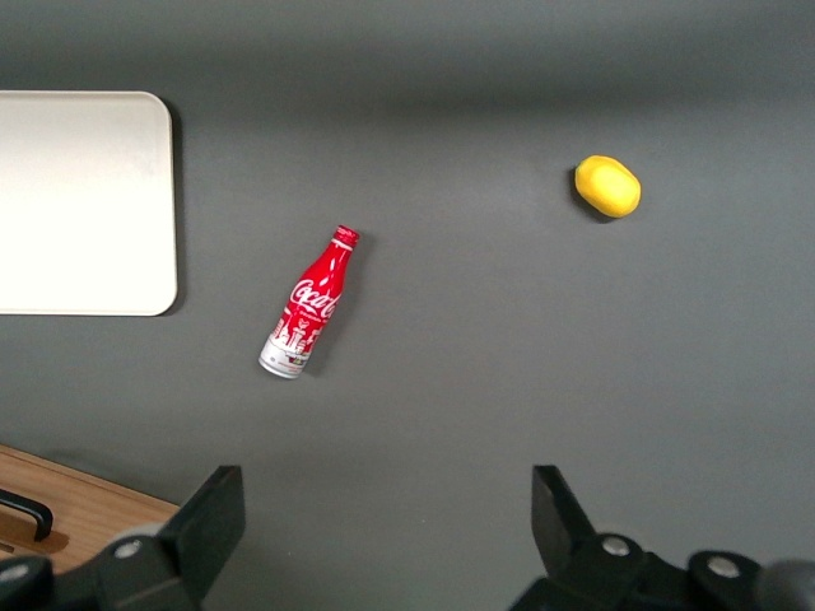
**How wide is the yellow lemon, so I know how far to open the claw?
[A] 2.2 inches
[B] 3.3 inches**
A

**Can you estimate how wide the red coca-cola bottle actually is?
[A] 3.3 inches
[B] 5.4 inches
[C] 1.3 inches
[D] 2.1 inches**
D

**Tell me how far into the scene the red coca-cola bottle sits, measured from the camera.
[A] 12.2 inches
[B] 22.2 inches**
B

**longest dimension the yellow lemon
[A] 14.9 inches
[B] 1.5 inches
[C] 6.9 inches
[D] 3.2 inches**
D

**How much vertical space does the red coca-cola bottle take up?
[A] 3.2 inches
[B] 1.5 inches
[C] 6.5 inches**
B

